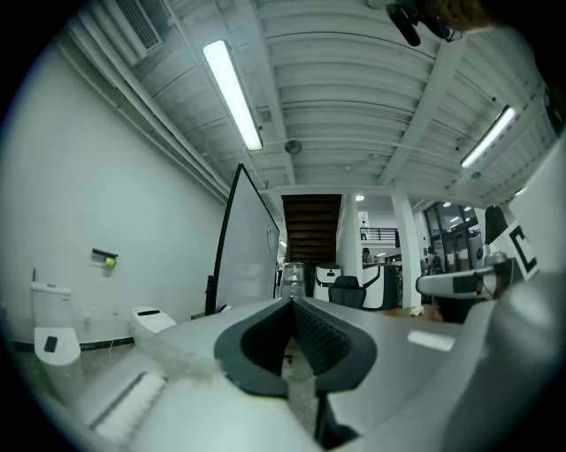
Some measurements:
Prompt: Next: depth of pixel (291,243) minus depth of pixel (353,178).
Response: about 1.40 m

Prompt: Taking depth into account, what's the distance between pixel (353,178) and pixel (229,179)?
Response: about 2.36 m

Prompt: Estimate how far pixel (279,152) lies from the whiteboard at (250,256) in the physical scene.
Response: about 1.72 m

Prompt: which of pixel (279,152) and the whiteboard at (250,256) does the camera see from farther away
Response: pixel (279,152)

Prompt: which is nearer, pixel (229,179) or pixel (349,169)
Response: pixel (349,169)

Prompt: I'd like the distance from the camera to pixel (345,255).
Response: about 2.64 m

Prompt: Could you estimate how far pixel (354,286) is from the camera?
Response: about 1.54 m

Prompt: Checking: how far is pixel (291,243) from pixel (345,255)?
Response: about 1.49 m

